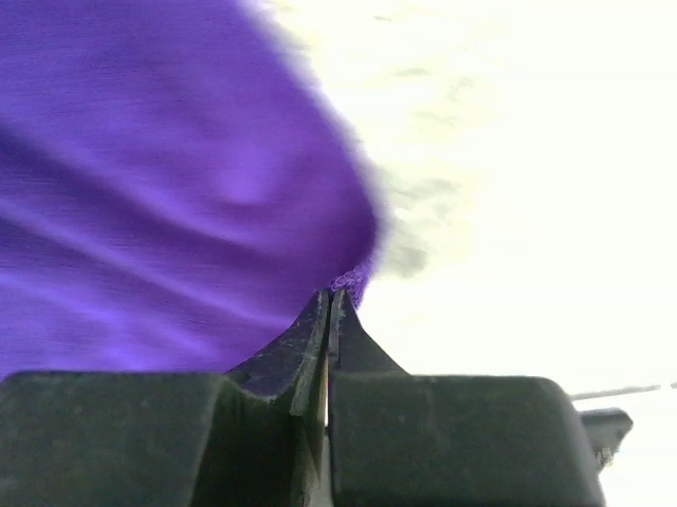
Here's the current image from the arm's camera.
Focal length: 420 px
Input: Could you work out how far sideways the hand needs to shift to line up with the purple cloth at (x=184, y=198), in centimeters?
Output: 5.3 centimeters left.
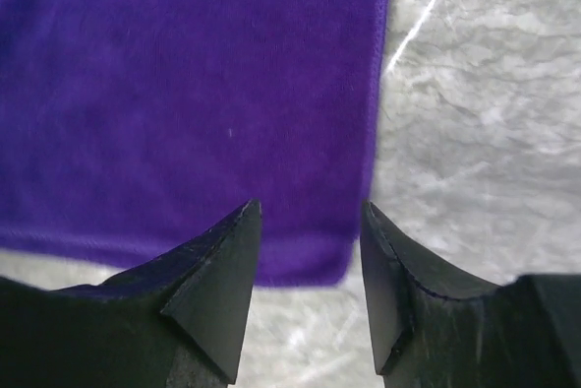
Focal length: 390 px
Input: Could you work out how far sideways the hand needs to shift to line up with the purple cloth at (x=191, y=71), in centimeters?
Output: 7.1 centimeters left.
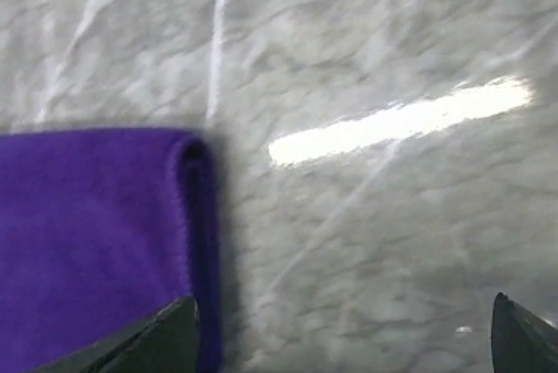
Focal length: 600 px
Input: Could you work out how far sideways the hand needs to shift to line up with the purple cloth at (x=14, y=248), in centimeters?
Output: 16.6 centimeters left.
